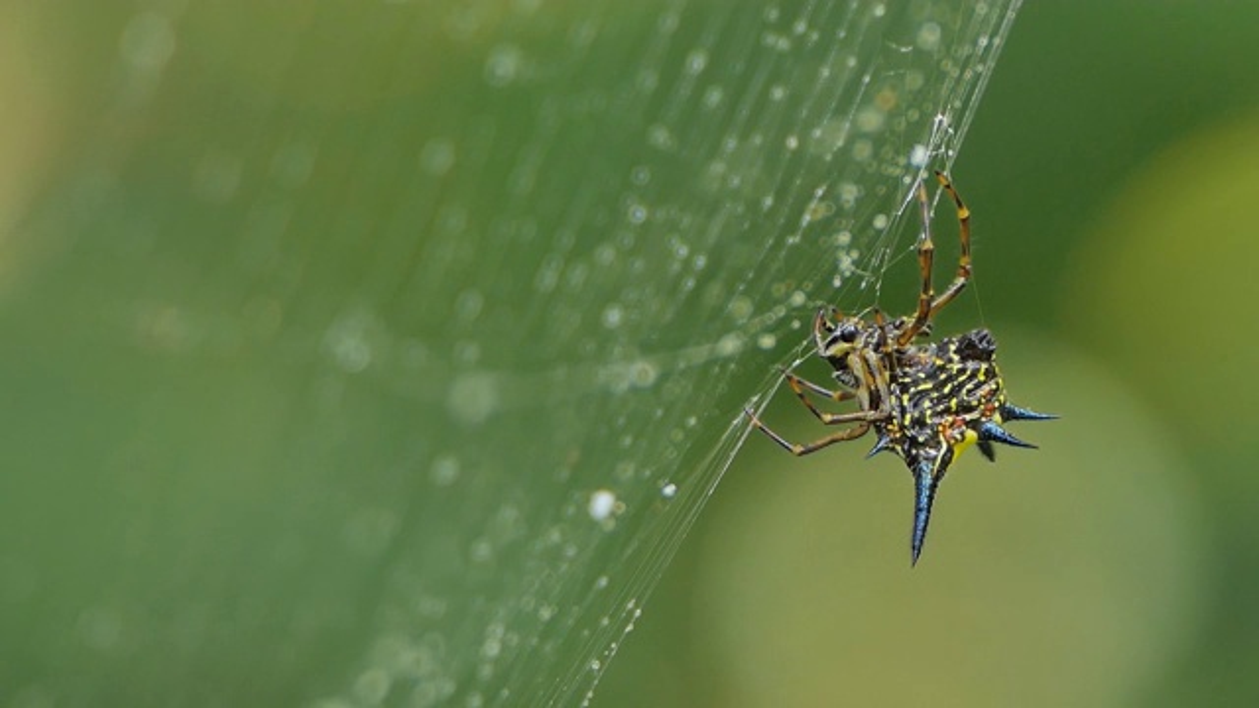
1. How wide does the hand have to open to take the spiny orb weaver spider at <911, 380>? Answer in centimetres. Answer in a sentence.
In reality, the spiny orb weaver spider at <911, 380> is 1.3 cm wide.
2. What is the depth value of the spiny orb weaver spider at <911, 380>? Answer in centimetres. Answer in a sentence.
The z-distance from the camera to the spiny orb weaver spider at <911, 380> is 9.4 cm.
